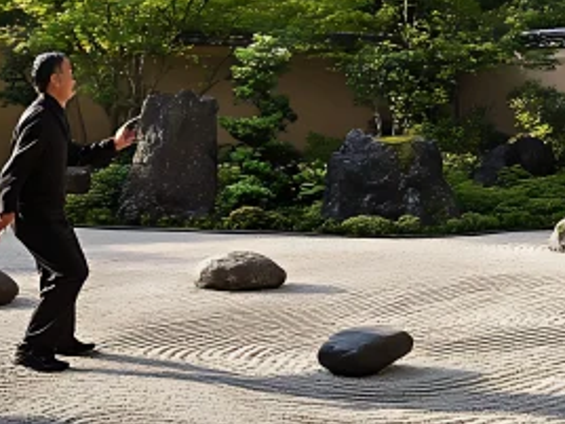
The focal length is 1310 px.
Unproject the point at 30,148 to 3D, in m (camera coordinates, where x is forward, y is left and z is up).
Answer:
(6.79, 1.31, 0.33)

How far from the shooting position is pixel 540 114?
63.5 ft

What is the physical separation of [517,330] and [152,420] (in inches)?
123

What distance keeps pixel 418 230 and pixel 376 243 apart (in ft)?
3.77

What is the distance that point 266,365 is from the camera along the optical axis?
720 cm

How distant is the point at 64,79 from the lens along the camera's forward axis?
6.95 m

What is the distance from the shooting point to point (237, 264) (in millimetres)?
9533

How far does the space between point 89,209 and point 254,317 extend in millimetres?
6746

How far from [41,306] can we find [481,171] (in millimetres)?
11191

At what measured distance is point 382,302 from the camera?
9.06 meters

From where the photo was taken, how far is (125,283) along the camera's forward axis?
9.85 meters

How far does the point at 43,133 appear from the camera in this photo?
6828 mm

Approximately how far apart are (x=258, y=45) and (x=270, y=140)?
154 centimetres

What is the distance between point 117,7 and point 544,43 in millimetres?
6961

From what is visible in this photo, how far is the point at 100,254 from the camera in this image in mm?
11712

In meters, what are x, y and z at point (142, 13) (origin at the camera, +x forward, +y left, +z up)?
(16.43, 1.77, 2.50)

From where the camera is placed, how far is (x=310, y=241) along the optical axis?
12.7 m

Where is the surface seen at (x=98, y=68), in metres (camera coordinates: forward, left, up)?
(17.69, 2.50, 1.95)
